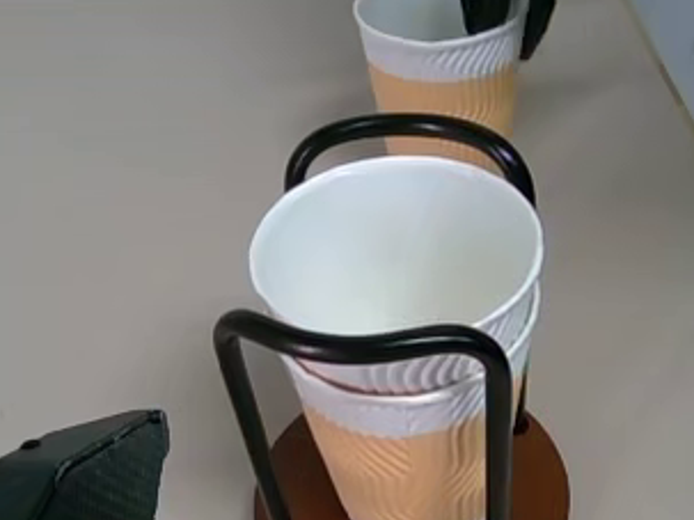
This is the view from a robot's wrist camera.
The spot at (658,369) has a depth from the camera of 13 inches.
The spot at (626,415) is at a depth of 12 inches.
Between the spot at (463,381) and the spot at (477,516), the one more in the foreground is the spot at (463,381).
Between the spot at (679,356) and the spot at (269,120), the distance is 9 inches.
